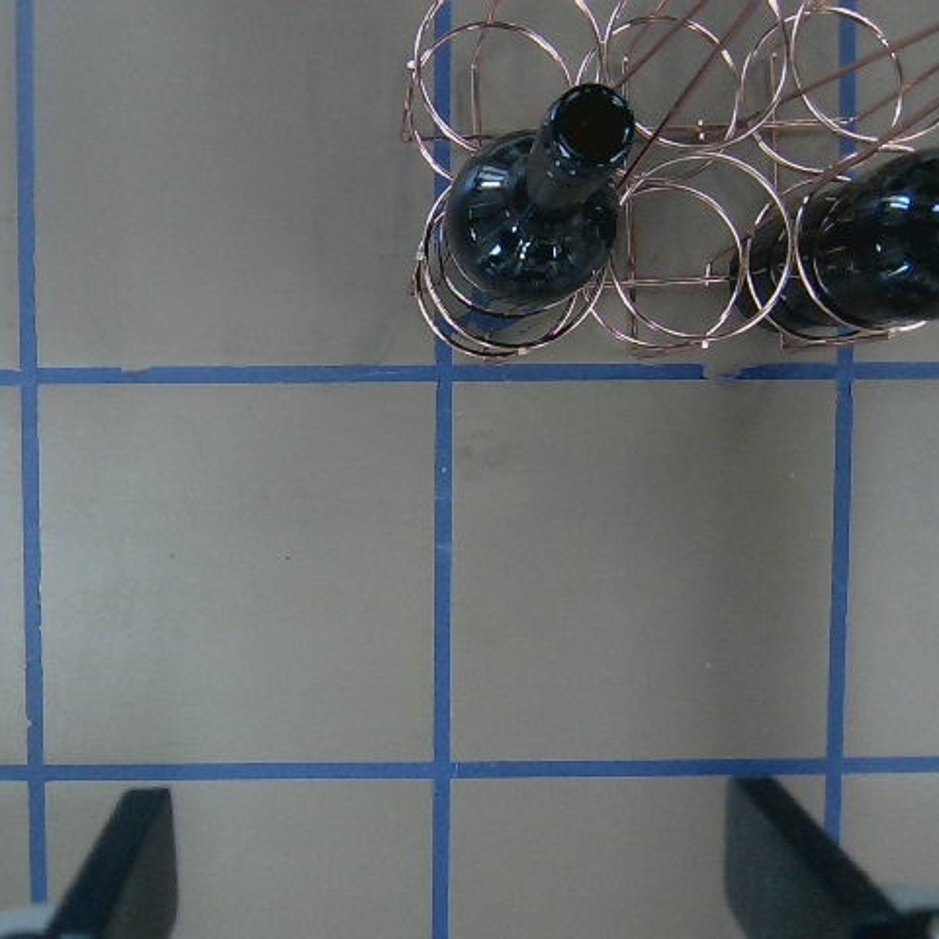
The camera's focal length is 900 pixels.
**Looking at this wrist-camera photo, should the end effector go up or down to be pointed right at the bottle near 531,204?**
up

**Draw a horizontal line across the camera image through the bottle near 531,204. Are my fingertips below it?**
yes

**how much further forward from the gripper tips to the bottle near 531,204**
19.5 cm

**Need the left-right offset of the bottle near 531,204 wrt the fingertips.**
right 4.6 cm

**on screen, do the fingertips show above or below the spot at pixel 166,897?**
above

